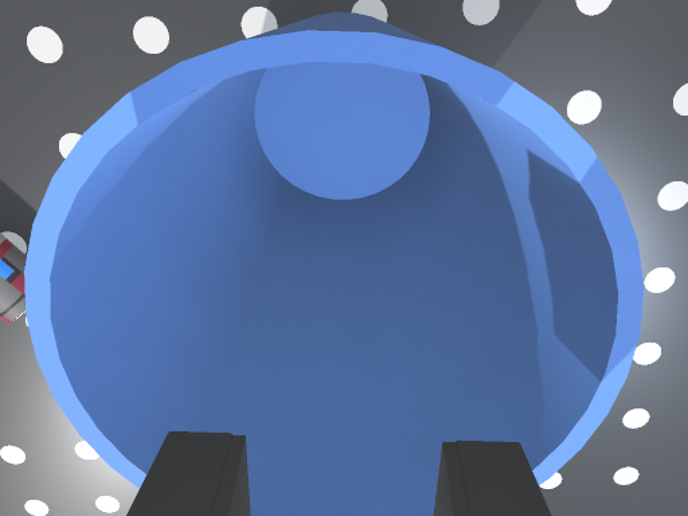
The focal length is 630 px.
**Question:** Quick check: fingertips to the point at <379, 88>, along the approach axis, how far? Don't use digits.
**Answer:** one hundred thirteen millimetres

**Question:** What is the depth gap between the gripper fingertips and the cup at <333, 269>, along the approach direction only? Don't use digits.
**Answer:** seventy-nine millimetres

**Question:** From where this photo was taken, how far away is the point at <2, 10>? Don't use digits.
**Answer:** one hundred sixty-four millimetres

**Question:** From the tips of the fingers, how far forward along the approach axis is the point at <336, 497>? Don't use digits.
**Answer:** sixteen millimetres

**Question:** Could you tell me the side and height adjustment to line the gripper up with the point at <379, 88>? Don't use digits.
**Answer:** right by seven millimetres, then up by twenty-eight millimetres

**Question:** Checking alignment with the point at <2, 10>: does the arm go left or right?
**Answer:** left

